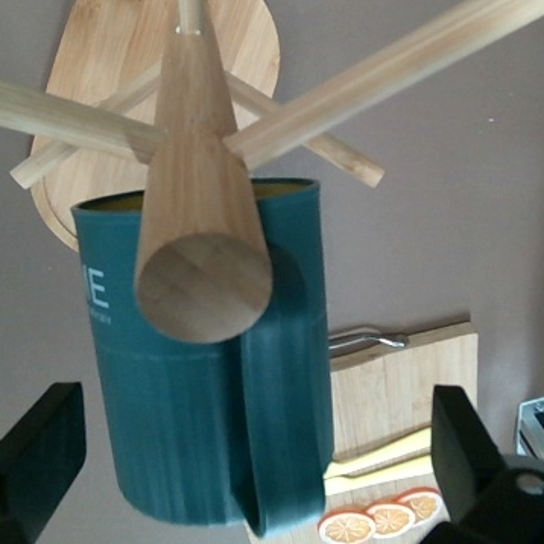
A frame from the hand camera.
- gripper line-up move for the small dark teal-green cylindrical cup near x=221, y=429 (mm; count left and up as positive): [10, 0]
